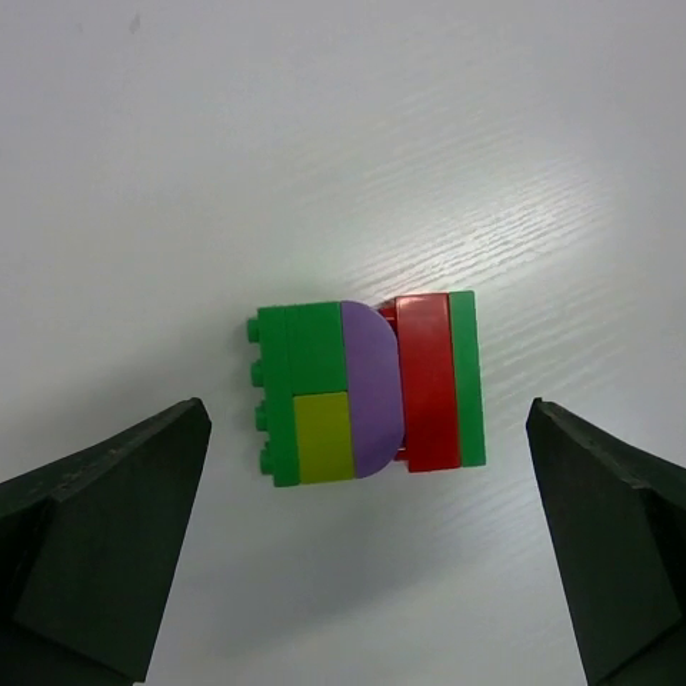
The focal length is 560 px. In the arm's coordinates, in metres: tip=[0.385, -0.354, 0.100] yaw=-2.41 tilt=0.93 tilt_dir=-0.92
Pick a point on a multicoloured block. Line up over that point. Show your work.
Multicoloured block: pixel (368, 386)
Where the gripper would land: (358, 403)
Gap right in the image ≈ 0.003 m
Gap up in the image ≈ 0.007 m
Image right, in the arm's axes = (cos(yaw), sin(yaw)) = (cos(-2.41), sin(-2.41)) = (-0.744, -0.668)
Image up, in the arm's axes = (-sin(yaw), cos(yaw)) = (0.668, -0.744)
Move = gap right × image right + gap up × image up = 0.003 × (-0.744, -0.668) + 0.007 × (0.668, -0.744) = (0.002, -0.007) m
Goal = tip + move = (0.385, -0.354) + (0.002, -0.007) = (0.387, -0.361) m
Length of the move = √(0.002² + (-0.007)²) = 0.007 m
Lined up before moving (within 0.02 m)? 0.007 < 0.02, so yes
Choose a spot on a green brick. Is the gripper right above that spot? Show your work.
Green brick: pixel (463, 322)
Where the gripper would land: (358, 403)
Gap right in the image ≈ 0.037 m
Gap up in the image ≈ 0.028 m
Image right, in the arm's axes = (cos(yaw), sin(yaw)) = (cos(-2.41), sin(-2.41)) = (-0.744, -0.668)
Image up, in the arm's axes = (-sin(yaw), cos(yaw)) = (0.668, -0.744)
Move = gap right × image right + gap up × image up = 0.037 × (-0.744, -0.668) + 0.028 × (0.668, -0.744) = (-0.009, -0.046) m
Goal = tip + move = (0.385, -0.354) + (-0.009, -0.046) = (0.376, -0.400) m
Length of the move = √((-0.009)² + (-0.046)²) = 0.047 m
Lined up (within 0.02 m)? 0.047 ≥ 0.02, so no
